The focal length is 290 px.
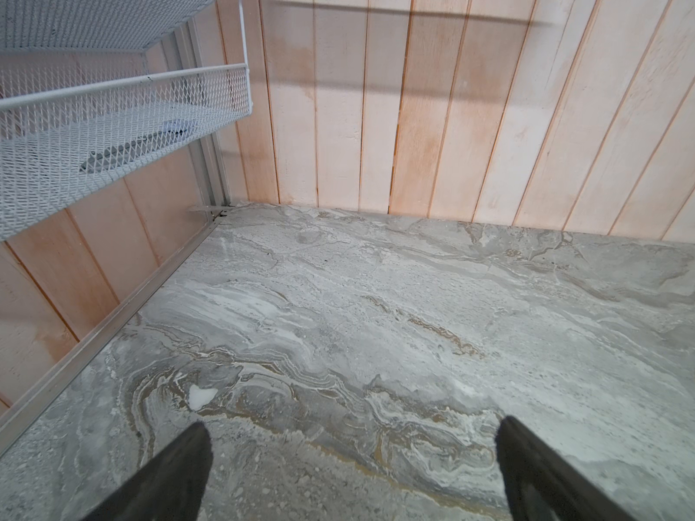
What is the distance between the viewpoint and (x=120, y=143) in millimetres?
216

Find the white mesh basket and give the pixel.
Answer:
(79, 149)

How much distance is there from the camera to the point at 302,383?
23.1 cm

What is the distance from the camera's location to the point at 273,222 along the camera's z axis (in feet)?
1.407

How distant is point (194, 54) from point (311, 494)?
1.589 ft

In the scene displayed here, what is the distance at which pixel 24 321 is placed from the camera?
266 millimetres

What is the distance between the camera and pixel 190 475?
0.082m

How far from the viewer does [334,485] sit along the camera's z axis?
0.582ft

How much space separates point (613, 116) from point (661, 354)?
29.1 cm

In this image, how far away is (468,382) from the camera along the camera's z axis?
0.766ft

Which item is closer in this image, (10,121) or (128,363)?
(10,121)

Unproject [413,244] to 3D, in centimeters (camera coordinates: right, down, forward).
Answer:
(8.8, -1.9, 39.0)

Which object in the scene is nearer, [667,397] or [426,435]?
[426,435]

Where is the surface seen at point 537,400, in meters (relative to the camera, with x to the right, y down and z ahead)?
(0.148, 0.102, 0.222)

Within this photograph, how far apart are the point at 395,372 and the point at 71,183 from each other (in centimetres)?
24.5

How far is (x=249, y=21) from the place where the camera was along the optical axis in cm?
39.1

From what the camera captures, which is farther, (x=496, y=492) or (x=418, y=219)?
(x=418, y=219)

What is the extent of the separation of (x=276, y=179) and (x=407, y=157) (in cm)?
21.5
